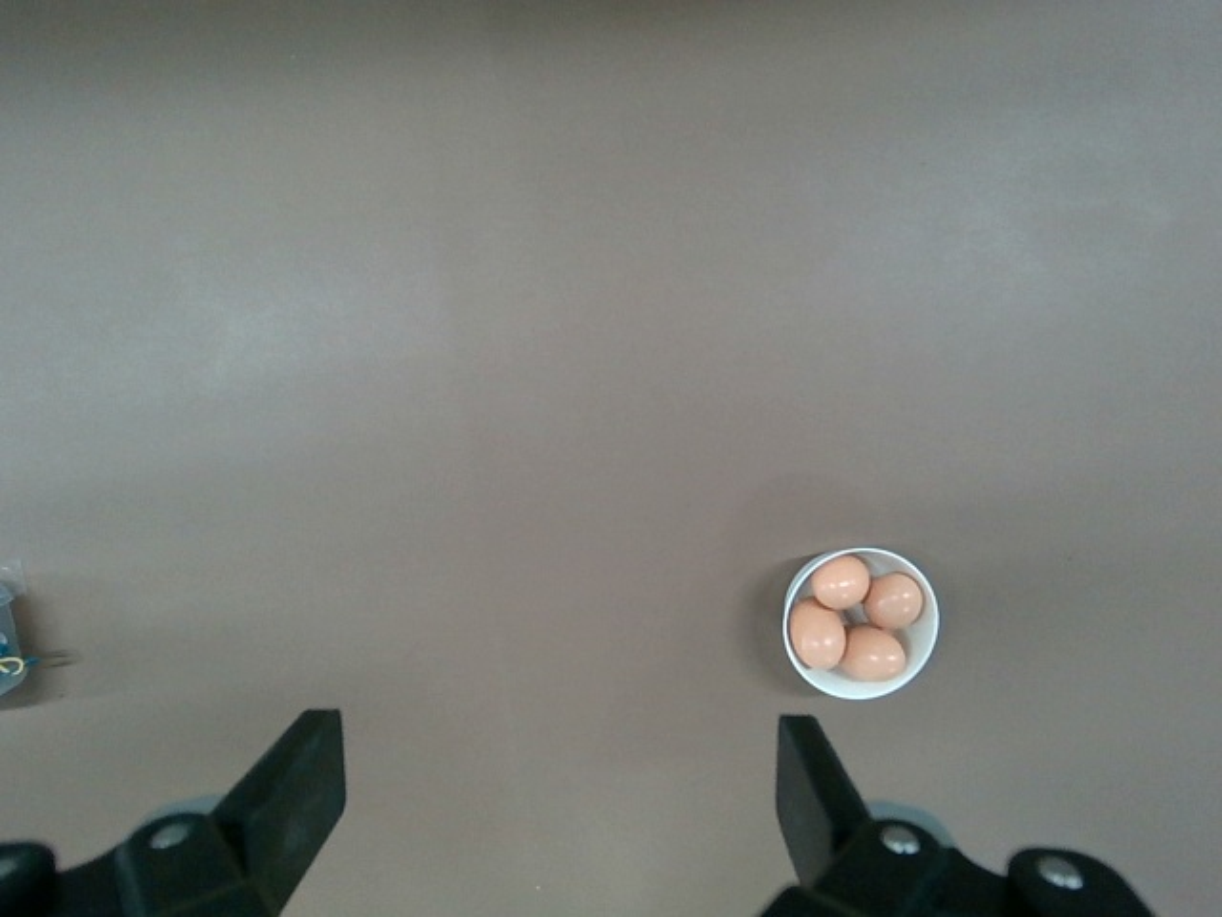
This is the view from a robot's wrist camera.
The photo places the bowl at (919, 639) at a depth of fifty-seven centimetres.
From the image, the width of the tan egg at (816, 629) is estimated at four centimetres.
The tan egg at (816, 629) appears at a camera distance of fifty-six centimetres.
